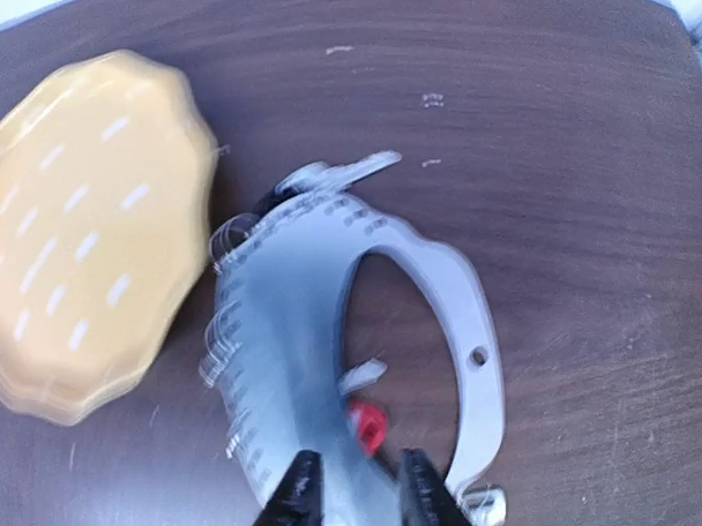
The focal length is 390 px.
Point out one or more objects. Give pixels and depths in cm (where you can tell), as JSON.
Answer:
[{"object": "red tag", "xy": [370, 427], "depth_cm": 16.5}, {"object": "keyring", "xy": [289, 329]}]

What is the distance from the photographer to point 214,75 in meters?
0.196

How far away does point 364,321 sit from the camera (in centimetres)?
17.3

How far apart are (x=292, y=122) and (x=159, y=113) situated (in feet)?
0.229

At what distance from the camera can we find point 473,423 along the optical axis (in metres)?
0.163

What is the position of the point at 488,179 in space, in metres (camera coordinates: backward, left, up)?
(-0.180, -0.067, 0.040)

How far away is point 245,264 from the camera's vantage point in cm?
17.6

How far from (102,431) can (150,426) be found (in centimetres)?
3.5

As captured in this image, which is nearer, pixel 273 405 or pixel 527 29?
pixel 273 405

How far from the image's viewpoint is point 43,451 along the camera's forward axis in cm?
17.0

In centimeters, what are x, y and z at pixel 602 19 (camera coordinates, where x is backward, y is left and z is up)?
(-19.2, -17.1, 16.5)

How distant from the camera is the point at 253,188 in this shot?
18.5 centimetres

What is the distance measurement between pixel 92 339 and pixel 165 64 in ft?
0.539

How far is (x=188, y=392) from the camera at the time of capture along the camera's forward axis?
172 mm

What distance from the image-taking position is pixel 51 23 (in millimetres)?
217

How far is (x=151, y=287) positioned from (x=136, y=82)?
0.113m

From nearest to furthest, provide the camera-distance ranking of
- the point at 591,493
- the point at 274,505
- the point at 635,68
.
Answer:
the point at 274,505, the point at 591,493, the point at 635,68

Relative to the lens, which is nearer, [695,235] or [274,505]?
[274,505]
